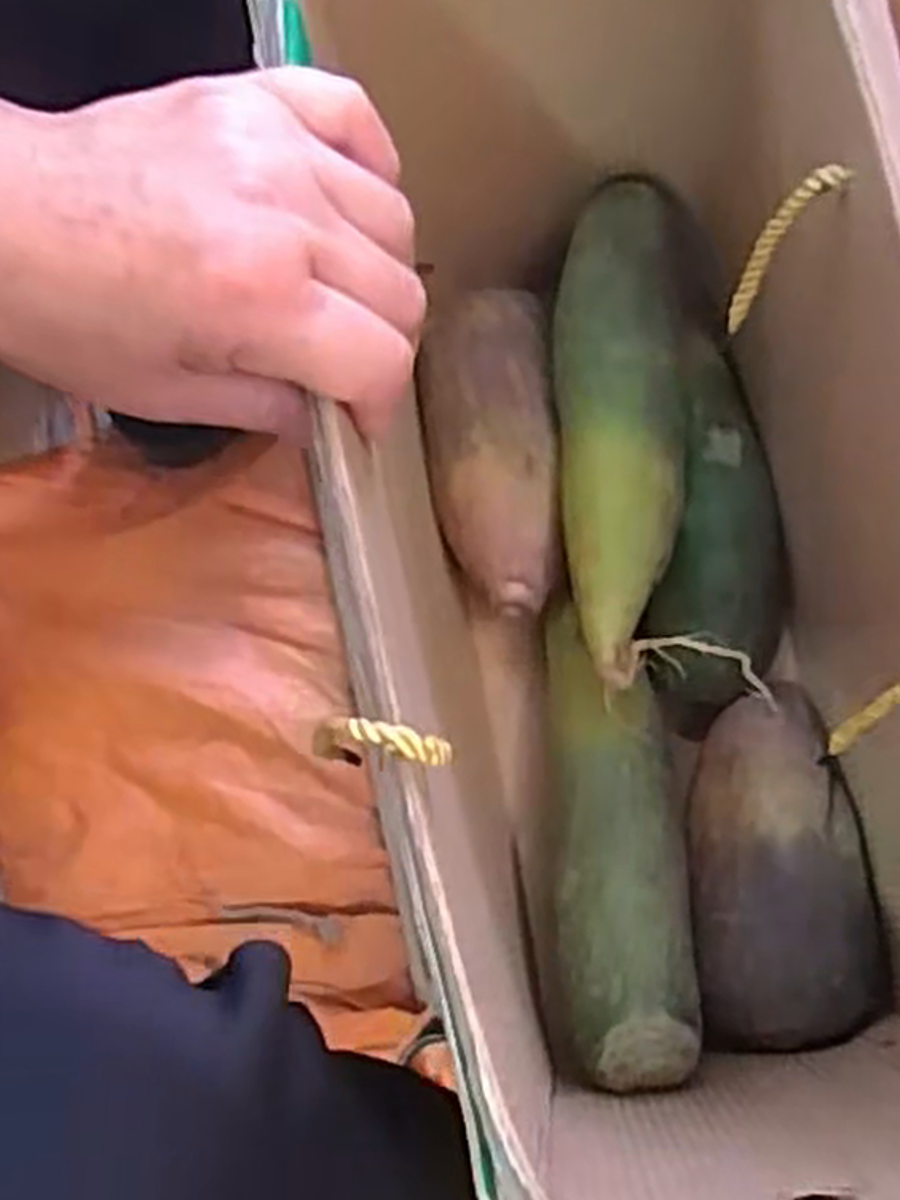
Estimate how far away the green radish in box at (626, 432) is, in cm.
47.4
